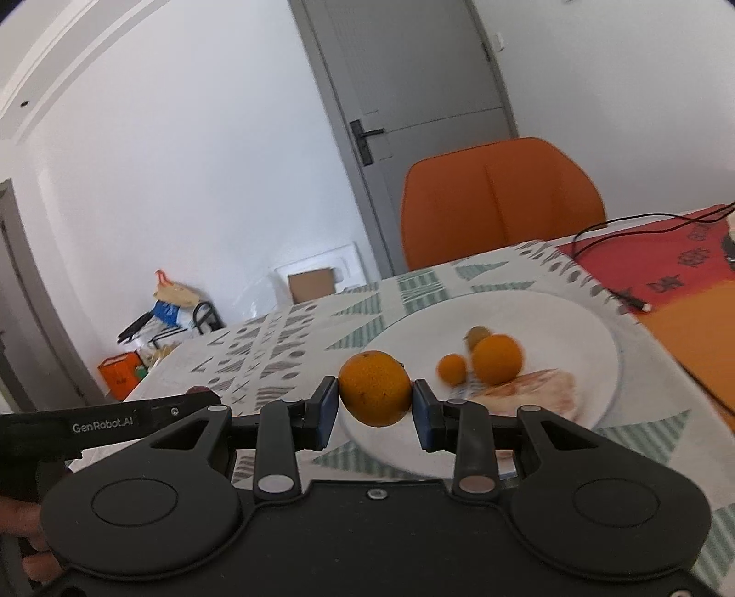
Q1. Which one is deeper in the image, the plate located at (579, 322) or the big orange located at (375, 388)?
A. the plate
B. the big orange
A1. A.

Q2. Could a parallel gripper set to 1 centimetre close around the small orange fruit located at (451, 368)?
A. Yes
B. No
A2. B.

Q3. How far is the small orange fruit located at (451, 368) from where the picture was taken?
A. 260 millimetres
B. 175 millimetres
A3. A.

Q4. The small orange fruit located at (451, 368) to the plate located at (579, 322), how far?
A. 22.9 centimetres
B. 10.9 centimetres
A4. B.

